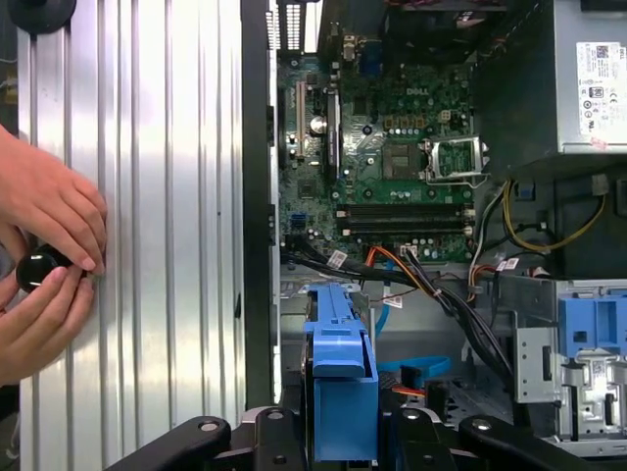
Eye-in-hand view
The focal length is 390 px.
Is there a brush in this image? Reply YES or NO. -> NO
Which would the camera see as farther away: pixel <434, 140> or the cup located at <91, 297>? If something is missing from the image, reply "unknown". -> unknown
